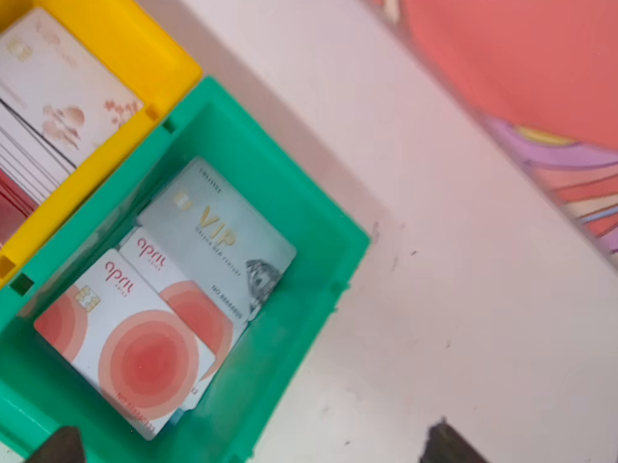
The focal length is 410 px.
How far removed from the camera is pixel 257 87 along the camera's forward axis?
30.5cm

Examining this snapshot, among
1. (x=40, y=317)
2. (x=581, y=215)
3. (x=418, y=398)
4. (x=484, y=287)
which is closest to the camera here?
(x=40, y=317)

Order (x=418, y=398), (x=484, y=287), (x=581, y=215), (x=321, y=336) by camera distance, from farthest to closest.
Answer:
(x=581, y=215)
(x=484, y=287)
(x=418, y=398)
(x=321, y=336)

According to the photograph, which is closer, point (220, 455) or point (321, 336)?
point (220, 455)

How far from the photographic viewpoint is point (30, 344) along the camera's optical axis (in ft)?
0.663

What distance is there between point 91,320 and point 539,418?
369 millimetres

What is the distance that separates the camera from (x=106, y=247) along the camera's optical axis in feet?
0.746

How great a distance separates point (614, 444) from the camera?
0.419 meters

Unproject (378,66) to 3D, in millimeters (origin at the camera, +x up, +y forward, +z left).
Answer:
(138, 365, -59)

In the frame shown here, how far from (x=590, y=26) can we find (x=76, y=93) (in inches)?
14.96

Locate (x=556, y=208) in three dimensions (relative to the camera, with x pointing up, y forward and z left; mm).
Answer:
(25, 486, -266)

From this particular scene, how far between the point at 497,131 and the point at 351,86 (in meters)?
0.182

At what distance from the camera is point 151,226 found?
0.231 m

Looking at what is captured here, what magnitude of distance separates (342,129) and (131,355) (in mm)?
222

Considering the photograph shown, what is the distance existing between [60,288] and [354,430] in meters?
0.212

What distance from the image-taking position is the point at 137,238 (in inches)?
9.00

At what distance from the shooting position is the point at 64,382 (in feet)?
0.671

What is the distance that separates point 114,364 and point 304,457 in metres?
0.139

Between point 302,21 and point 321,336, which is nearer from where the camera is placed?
point 321,336

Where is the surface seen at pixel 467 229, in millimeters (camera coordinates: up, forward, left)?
(2, 381, -136)

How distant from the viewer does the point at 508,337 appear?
0.382m

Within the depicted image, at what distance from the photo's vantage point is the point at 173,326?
23.2cm

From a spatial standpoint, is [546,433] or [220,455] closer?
[220,455]
